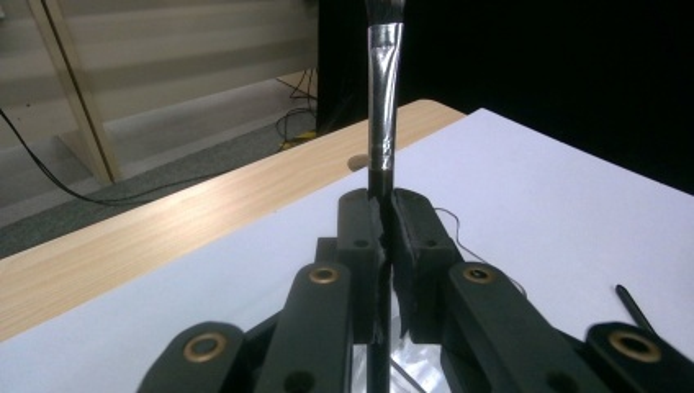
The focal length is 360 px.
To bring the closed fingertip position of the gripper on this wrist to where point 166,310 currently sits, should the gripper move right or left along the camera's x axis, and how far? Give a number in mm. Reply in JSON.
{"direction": "left", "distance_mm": 129}

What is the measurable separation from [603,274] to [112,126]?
175.2cm

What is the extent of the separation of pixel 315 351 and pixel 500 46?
1110mm

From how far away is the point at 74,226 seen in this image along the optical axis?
3.766 ft

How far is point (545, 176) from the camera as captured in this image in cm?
42.2

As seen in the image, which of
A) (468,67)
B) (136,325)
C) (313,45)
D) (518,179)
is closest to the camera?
(136,325)

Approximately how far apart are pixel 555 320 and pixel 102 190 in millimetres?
1484

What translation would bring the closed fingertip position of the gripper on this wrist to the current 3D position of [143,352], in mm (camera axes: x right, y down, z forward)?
(-131, 85, 96)

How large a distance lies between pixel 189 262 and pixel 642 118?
956mm

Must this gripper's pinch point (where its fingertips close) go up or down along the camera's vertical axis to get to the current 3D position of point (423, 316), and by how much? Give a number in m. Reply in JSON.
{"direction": "down", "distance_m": 0.019}

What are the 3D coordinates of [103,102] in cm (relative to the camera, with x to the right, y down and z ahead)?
(-79.5, -30.8, 115.0)

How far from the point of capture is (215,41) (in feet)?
4.375

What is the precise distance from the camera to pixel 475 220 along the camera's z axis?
34.3 cm

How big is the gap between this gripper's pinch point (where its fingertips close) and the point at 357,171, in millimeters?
311

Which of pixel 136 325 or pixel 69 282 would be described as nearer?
pixel 136 325

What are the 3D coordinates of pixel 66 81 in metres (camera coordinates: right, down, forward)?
(-0.832, -0.342, 1.042)

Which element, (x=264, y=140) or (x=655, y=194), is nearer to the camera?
(x=655, y=194)

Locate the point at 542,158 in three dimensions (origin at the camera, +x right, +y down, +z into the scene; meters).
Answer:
(0.252, -0.050, 0.457)

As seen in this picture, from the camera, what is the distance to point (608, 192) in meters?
0.410

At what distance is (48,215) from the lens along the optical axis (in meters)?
1.166

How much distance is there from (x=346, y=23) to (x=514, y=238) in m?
1.110

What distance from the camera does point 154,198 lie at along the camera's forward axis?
4.292ft

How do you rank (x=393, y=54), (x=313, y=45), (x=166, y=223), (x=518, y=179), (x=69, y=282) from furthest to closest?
(x=313, y=45) → (x=518, y=179) → (x=166, y=223) → (x=69, y=282) → (x=393, y=54)

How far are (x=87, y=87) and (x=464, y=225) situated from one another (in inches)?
49.05

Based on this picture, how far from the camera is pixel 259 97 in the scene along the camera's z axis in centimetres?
194.4

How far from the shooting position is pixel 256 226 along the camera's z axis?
0.988 ft

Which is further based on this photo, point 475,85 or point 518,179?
point 475,85
